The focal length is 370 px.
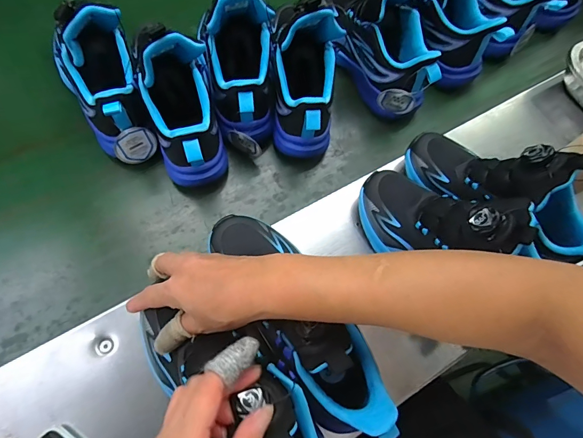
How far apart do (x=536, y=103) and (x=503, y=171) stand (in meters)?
0.292

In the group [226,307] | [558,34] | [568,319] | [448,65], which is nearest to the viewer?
[568,319]

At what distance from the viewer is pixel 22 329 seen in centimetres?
39.4

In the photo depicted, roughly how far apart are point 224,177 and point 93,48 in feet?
0.691

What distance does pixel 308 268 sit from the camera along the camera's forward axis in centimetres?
26.9

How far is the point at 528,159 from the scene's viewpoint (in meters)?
0.361

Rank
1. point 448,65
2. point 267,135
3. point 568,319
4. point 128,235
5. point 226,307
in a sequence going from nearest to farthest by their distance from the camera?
point 568,319 → point 226,307 → point 128,235 → point 267,135 → point 448,65

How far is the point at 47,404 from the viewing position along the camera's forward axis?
358mm

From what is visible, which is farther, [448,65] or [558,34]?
[558,34]

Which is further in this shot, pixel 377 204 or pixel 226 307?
pixel 377 204

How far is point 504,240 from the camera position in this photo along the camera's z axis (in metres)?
0.325

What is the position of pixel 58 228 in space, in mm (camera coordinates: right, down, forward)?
(-274, 11, 433)

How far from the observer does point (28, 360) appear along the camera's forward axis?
36.6 cm

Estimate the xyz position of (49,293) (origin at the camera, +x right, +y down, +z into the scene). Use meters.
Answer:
(-0.268, 0.082, 0.409)

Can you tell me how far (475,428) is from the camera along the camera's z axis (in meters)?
0.449

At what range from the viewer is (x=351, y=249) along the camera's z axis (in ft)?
1.465

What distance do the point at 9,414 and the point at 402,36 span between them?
63.5 centimetres

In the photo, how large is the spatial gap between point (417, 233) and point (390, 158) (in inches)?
5.99

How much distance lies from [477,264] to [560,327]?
55 mm

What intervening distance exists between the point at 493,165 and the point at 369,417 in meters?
0.290

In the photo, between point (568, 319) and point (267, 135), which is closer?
point (568, 319)

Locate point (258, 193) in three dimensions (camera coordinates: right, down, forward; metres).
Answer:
(-0.043, -0.034, 0.481)

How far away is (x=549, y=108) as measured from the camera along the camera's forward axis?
0.588m
